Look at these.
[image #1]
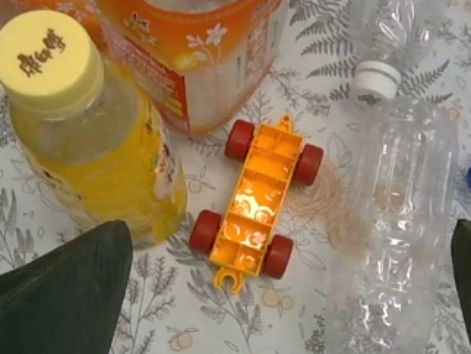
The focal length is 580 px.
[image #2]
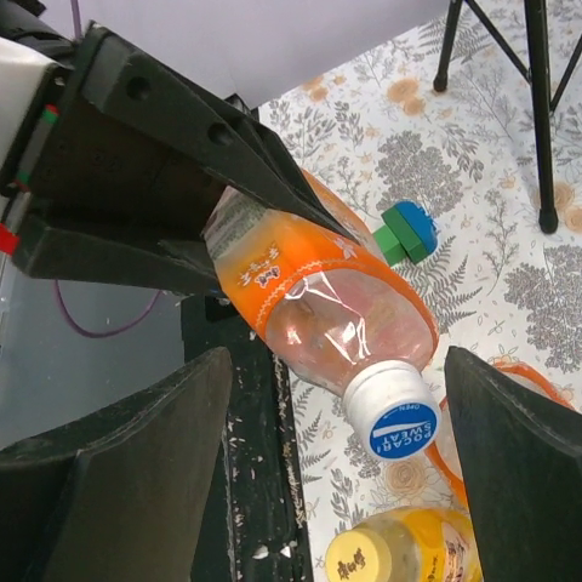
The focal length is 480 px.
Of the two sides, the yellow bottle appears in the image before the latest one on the left.
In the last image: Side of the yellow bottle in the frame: right.
